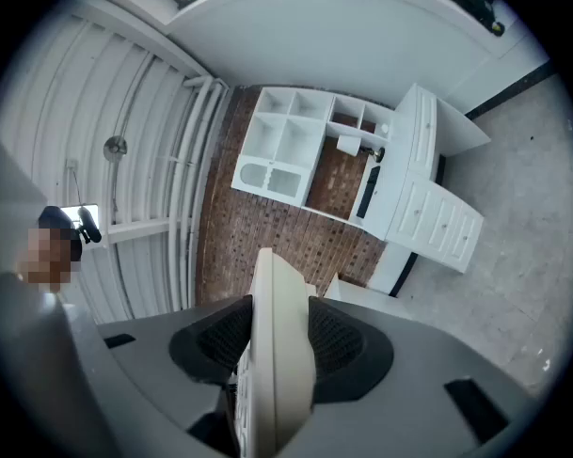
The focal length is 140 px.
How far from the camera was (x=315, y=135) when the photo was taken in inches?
46.58

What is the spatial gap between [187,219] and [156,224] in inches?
15.19

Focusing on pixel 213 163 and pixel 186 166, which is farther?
pixel 213 163

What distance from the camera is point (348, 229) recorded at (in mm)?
1337

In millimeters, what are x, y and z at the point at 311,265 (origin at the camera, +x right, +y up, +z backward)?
(269, -387, -1465)

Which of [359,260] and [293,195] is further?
[359,260]

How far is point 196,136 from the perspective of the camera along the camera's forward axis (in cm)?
122.6

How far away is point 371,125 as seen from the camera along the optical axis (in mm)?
1084

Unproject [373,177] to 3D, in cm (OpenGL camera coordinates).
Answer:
(69.9, 41.6, -101.6)

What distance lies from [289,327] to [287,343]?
11 mm

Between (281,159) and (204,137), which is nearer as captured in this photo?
(281,159)

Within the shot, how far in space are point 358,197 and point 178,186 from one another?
1.76 meters

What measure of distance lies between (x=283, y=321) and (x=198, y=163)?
1.87 meters

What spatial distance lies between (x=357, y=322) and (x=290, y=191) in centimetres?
108.7

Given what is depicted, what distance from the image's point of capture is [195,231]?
1649 millimetres

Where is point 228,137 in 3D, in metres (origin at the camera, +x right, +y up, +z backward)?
(-0.697, 1.106, -1.467)

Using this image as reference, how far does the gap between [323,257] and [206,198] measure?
5.132 ft

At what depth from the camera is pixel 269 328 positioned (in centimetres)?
7.9

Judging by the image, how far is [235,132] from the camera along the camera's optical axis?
1.44m

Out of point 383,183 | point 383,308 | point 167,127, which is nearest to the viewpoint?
point 383,183

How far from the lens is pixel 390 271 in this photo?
49.94 inches

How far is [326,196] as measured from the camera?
132.5 cm

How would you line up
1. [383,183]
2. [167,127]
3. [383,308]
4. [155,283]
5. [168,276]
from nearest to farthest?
[383,183], [383,308], [167,127], [155,283], [168,276]
